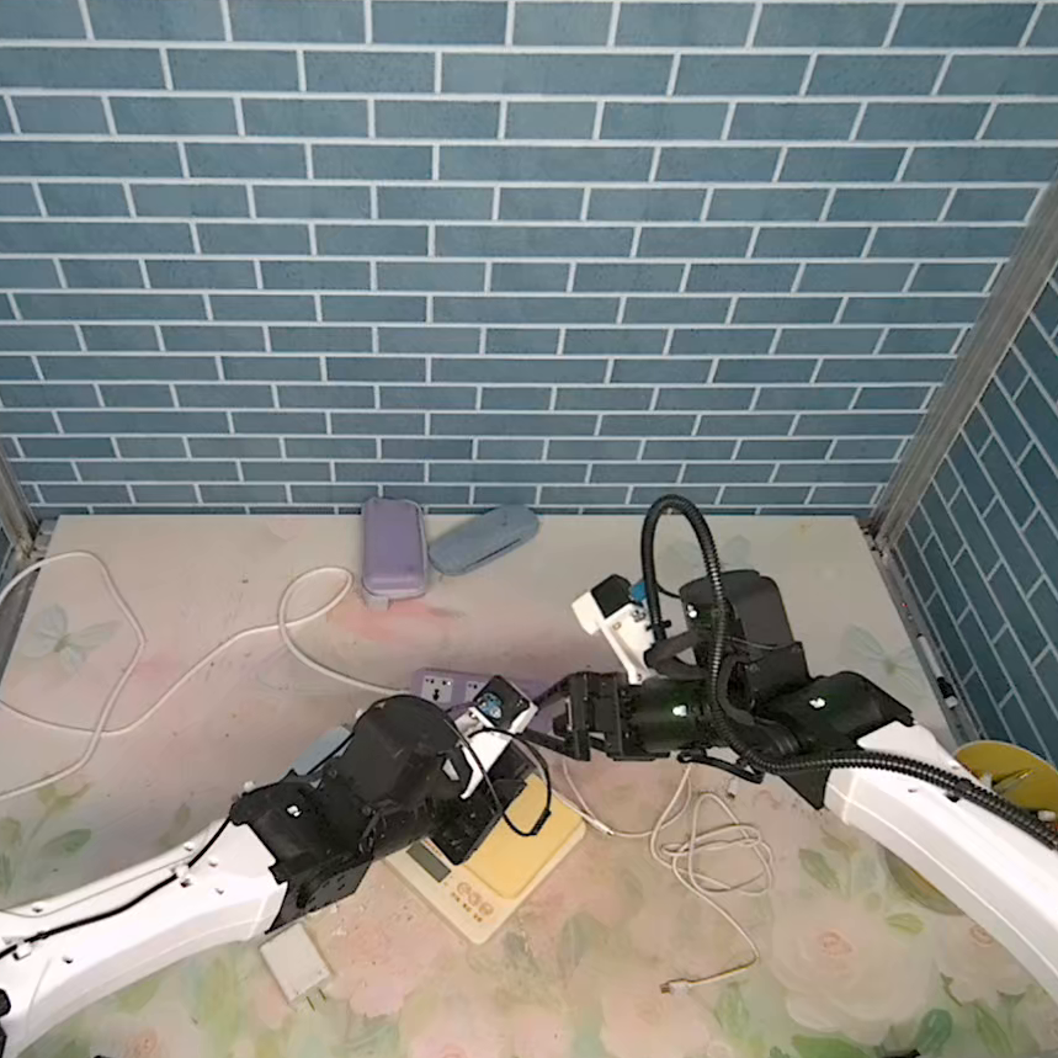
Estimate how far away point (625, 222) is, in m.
0.942
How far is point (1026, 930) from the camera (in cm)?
46.8
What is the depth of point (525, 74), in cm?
83.1
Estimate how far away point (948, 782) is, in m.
0.522
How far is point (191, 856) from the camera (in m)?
0.537
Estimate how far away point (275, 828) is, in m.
0.582
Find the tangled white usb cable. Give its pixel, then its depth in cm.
(719, 852), 93.1 cm
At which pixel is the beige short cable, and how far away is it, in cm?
(744, 967), 86.0 cm
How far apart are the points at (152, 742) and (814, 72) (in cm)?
94.5
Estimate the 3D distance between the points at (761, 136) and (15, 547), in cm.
104.5
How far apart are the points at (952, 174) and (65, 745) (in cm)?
111.7
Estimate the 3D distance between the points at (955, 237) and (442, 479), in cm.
63.5
